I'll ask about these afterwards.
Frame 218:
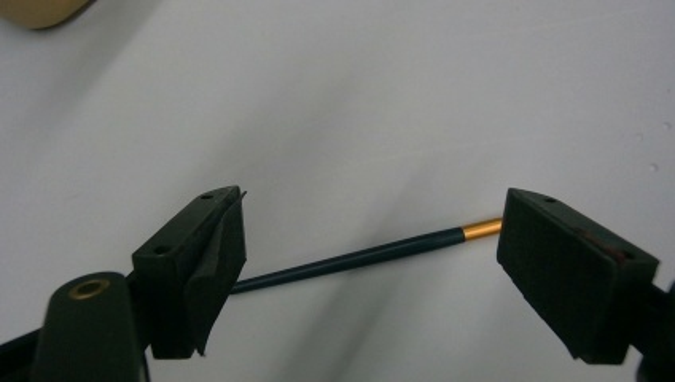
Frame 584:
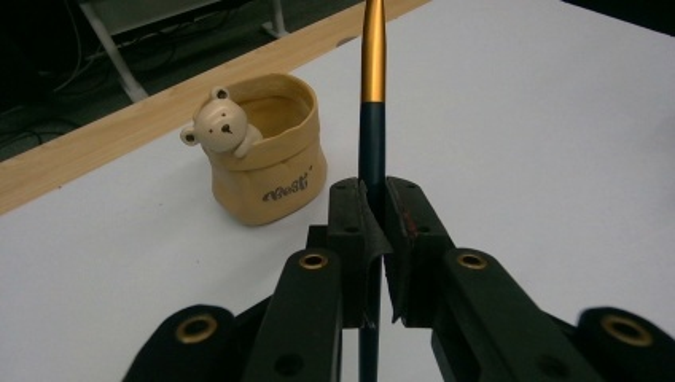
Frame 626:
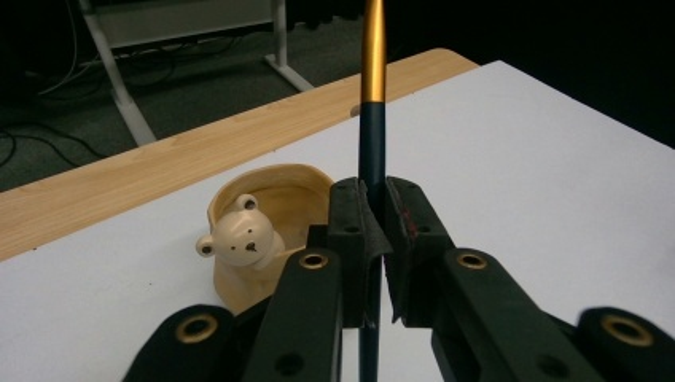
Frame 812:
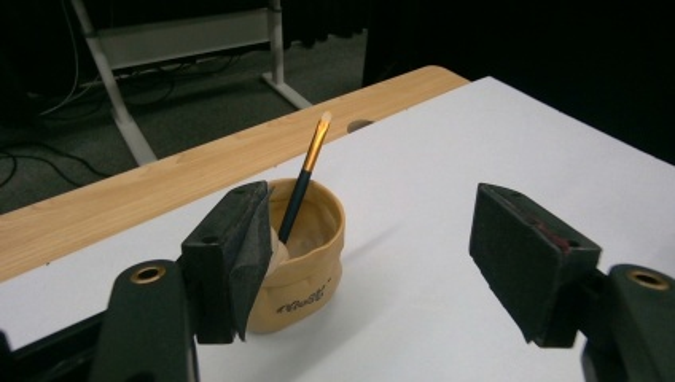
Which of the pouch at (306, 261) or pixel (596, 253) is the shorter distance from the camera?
pixel (596, 253)
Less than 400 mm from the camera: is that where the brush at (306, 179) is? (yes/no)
yes
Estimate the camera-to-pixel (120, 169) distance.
1342 mm
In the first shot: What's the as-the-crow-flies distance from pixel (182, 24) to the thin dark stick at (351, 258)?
153 mm
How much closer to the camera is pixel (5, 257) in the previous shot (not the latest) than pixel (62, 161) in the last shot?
1079 mm
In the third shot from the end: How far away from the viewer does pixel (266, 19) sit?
1901 mm
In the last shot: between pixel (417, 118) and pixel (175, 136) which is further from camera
pixel (175, 136)
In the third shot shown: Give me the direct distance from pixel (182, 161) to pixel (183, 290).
160 mm
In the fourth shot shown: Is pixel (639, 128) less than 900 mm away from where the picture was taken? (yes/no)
yes
